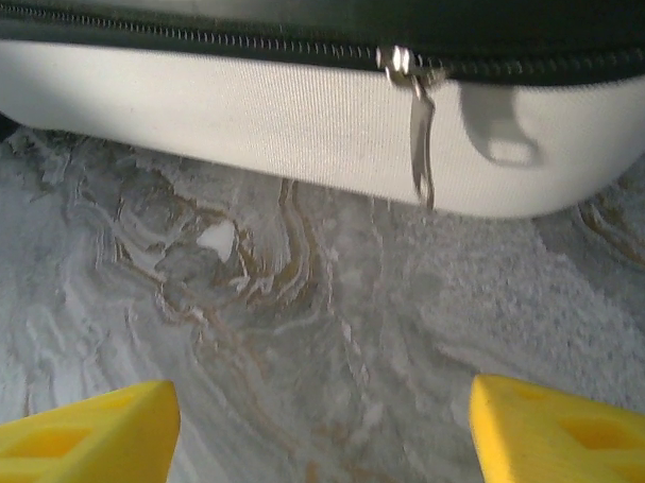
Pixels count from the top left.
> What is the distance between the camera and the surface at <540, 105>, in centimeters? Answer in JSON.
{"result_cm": 9.7}
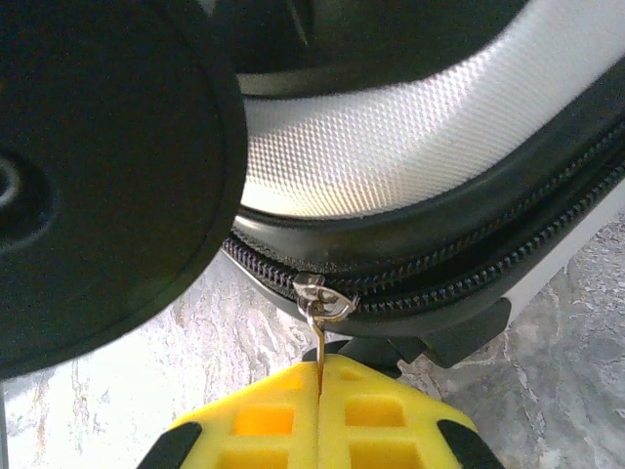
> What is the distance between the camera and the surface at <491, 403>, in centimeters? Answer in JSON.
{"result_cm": 17.1}
